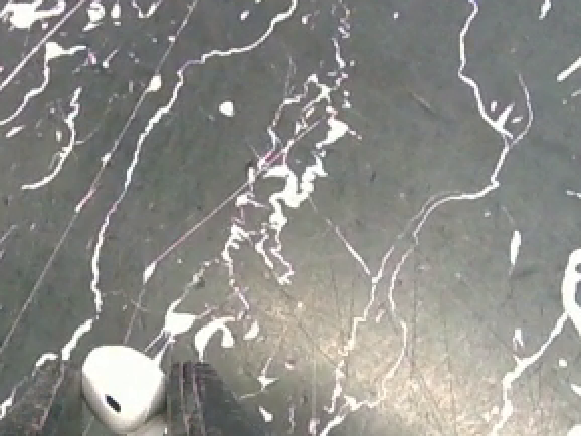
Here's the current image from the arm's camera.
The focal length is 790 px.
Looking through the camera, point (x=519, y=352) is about 9.9 inches away.
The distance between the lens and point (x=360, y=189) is 10.4 inches.
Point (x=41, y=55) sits 10.9 inches from the camera.
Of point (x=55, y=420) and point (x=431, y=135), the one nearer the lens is point (x=55, y=420).
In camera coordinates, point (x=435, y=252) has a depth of 10.2 inches.
